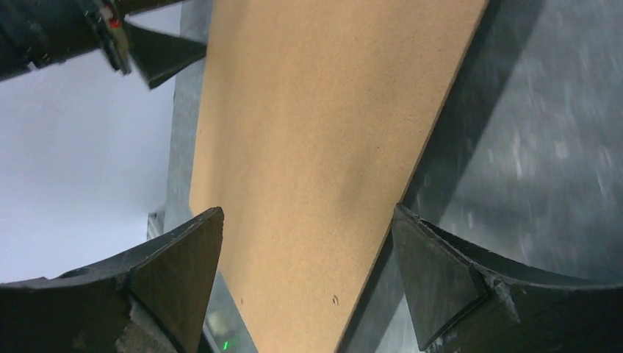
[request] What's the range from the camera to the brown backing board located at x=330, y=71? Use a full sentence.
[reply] In this image, the depth of the brown backing board is roughly 209 millimeters.
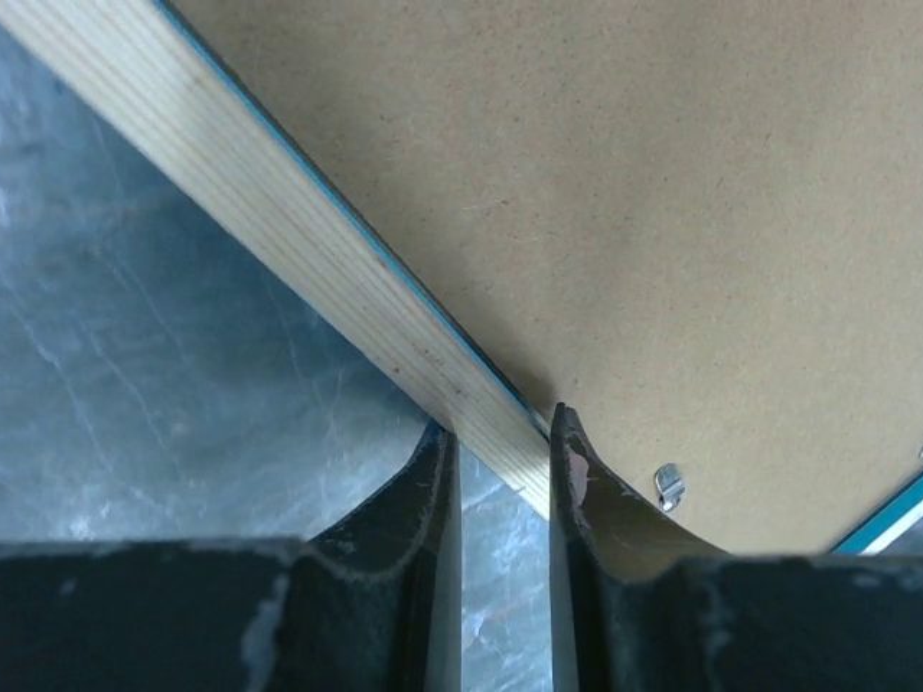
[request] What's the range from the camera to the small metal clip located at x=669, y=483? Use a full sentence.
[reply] In this image, the depth of the small metal clip located at x=669, y=483 is roughly 195 millimeters.
